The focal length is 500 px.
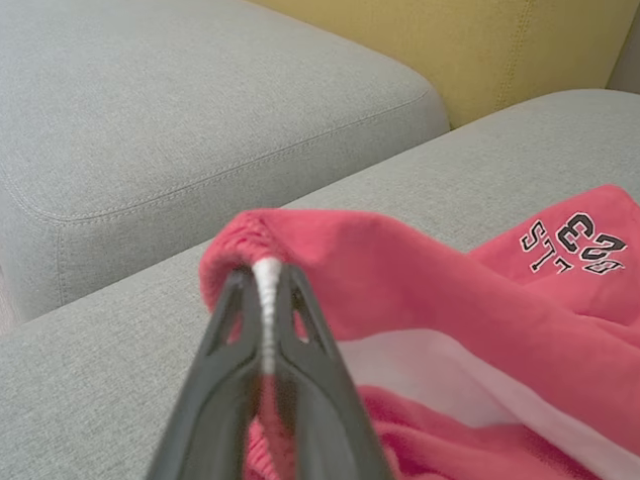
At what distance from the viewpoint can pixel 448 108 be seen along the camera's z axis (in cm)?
74.0

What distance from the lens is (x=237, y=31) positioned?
72.1 centimetres

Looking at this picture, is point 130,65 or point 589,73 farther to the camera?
point 589,73

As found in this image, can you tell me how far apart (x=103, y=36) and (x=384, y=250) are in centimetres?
71.7

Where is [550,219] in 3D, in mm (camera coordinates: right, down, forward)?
(139, -12, 316)

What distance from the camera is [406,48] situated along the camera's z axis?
0.75 m

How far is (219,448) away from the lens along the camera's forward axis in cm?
6.4

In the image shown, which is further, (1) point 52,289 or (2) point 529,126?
(2) point 529,126

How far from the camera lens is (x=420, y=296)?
0.14m

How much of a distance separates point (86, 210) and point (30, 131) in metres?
0.16

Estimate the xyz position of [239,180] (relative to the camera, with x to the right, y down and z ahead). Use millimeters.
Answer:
(-83, -61, 501)

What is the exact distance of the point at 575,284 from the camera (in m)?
0.28

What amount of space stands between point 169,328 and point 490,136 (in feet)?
1.20

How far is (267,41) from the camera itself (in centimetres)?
69.5

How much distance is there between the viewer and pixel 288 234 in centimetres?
11.8

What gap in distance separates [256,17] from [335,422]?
2.785ft

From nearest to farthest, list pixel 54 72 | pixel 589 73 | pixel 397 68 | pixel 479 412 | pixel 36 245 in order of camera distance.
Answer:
pixel 479 412 < pixel 36 245 < pixel 54 72 < pixel 397 68 < pixel 589 73

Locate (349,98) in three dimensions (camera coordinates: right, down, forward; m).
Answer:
(0.034, -0.170, 0.600)

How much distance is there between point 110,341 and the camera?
27.4cm

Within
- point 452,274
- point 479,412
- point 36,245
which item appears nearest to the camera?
point 452,274

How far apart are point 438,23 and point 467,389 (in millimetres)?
648

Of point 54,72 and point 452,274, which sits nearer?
point 452,274
